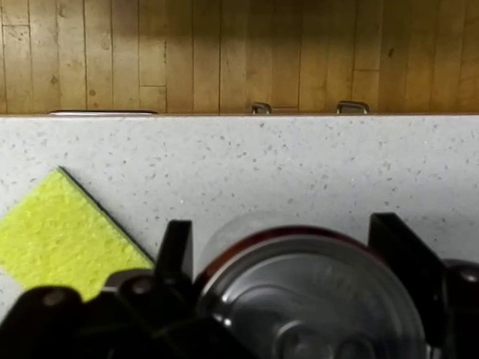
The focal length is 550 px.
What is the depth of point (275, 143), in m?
0.360
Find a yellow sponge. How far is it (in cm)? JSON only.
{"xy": [57, 243], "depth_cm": 35.0}
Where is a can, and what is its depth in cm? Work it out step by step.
Location: (303, 292)
Edges: (201, 292), (404, 289)
Apparent span = √((404 − 201)² + (292 − 289)²) = 203 px
Real span ≈ 4.8 cm
Distance = focal length × real span ÷ apparent span = 550 × 4.8 ÷ 203 = 13.0 cm
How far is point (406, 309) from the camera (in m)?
0.130
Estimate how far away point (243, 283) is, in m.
0.127
